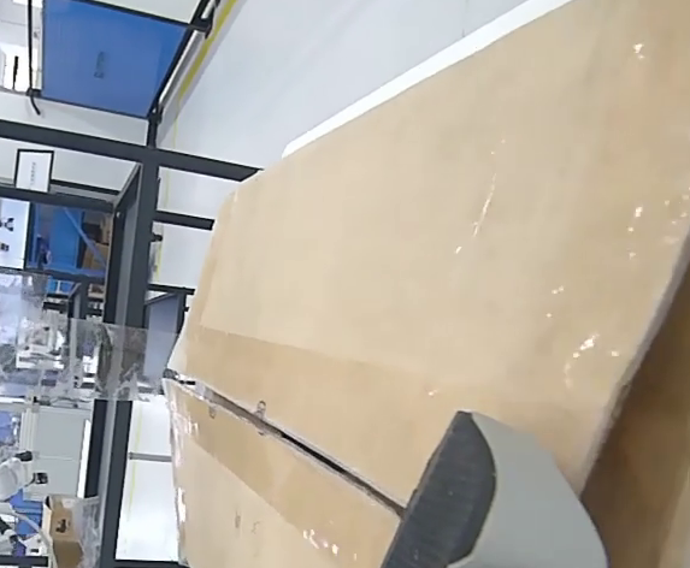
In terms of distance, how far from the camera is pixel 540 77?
153 mm

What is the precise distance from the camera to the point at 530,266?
0.13m

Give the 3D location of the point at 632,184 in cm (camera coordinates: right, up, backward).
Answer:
(4.9, 1.6, -12.1)

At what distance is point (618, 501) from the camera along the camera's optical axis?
113 mm

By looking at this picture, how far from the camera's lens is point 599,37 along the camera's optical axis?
140 mm

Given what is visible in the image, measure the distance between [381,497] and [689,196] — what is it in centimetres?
8.3

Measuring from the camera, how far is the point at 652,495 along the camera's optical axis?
11.1 centimetres

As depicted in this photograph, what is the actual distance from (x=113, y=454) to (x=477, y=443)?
80.8cm

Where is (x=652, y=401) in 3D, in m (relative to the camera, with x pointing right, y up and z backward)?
(0.052, -0.021, -0.114)

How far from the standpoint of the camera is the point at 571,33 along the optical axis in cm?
14.8

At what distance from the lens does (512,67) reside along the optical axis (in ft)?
0.54

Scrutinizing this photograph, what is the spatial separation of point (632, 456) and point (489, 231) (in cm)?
5.7

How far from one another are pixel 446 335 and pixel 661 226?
4.2 centimetres

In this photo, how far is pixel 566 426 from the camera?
106 mm

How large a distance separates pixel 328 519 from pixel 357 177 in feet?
0.38

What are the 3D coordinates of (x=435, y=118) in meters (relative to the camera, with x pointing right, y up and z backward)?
(0.025, 0.046, -0.189)

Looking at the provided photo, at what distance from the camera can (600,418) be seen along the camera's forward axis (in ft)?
0.36
